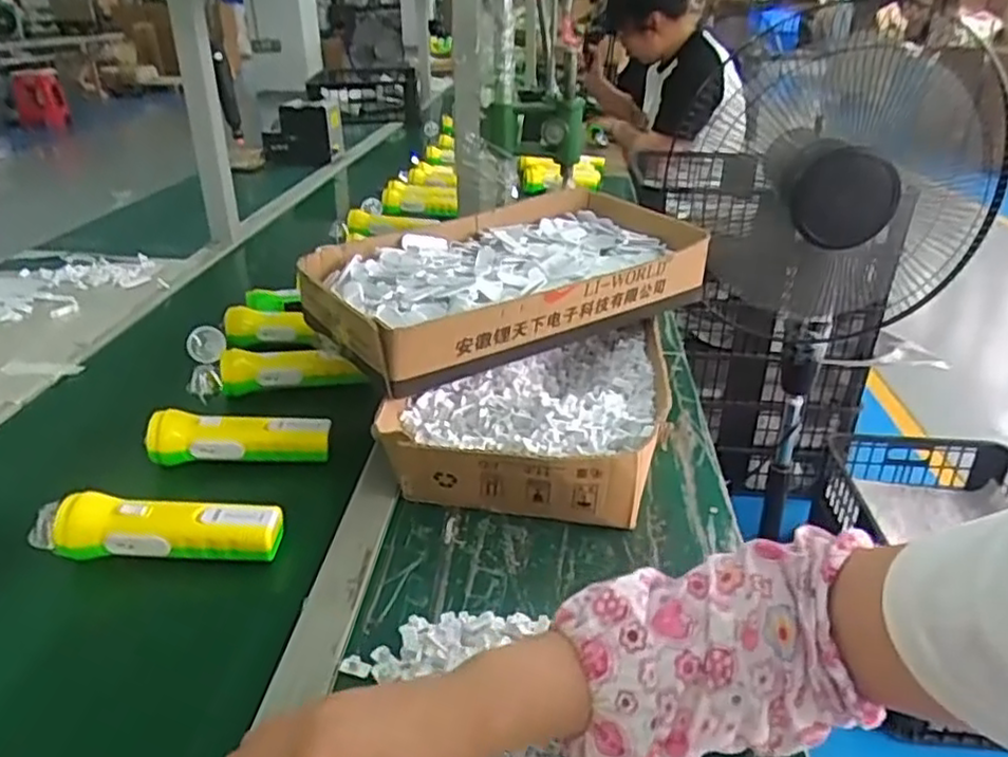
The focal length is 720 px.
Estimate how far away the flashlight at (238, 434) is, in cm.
68.1
